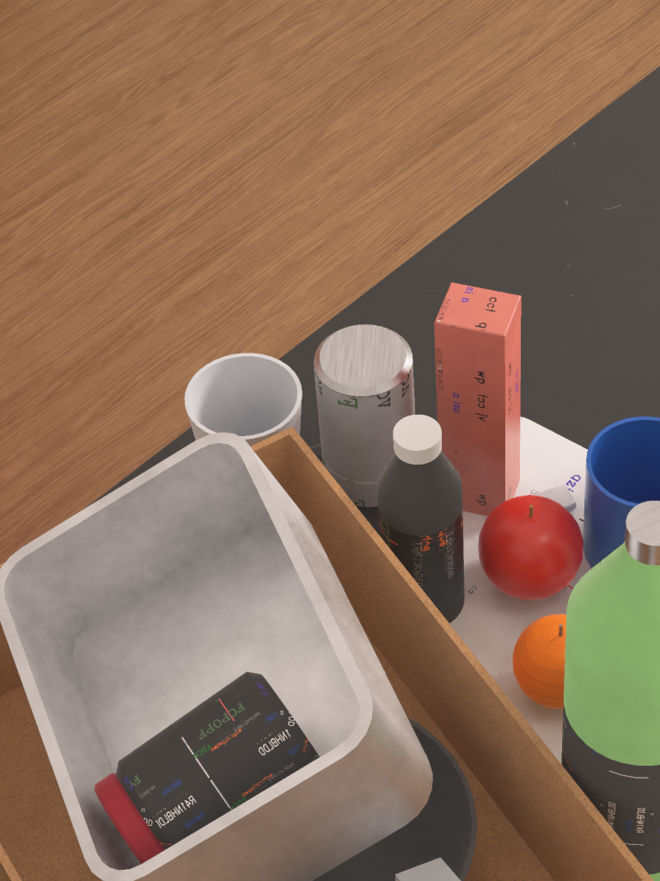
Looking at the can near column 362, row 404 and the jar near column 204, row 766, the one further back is the can.
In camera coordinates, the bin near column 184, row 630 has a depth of 143 centimetres.
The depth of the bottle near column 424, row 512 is 144 centimetres.
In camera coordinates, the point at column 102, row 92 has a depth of 329 centimetres.
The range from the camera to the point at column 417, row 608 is 141 centimetres.
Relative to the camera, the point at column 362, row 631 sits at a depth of 136 centimetres.
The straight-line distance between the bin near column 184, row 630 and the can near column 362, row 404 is 20 centimetres.
